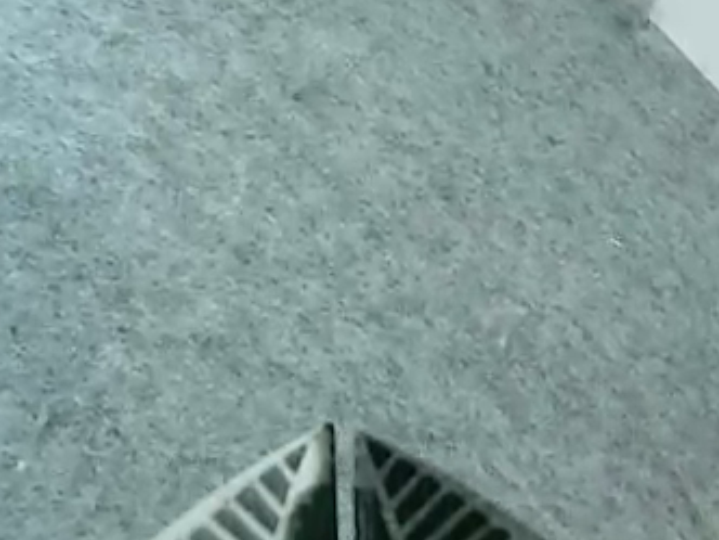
**Question:** The surface at (280, 423) and the surface at (471, 322): which one is nearer to the camera? Use a full sentence.
**Answer:** The surface at (280, 423) and the surface at (471, 322) differ in depth, and the closer of them is the surface at (280, 423).

**Question:** What is the direct line distance between the surface at (187, 430) and the surface at (399, 161)? Use a full sentence.
**Answer:** The direct distance between the surface at (187, 430) and the surface at (399, 161) works out to 0.122 metres.

**Question:** In this picture, how far from the camera is the surface at (187, 430)? Use a full sentence.
**Answer:** From the lens, the surface at (187, 430) is about 0.221 metres away.

**Question:** Report the depth value at the surface at (399, 161). Use a full sentence.
**Answer:** The camera is separated from the surface at (399, 161) by 0.307 metres.

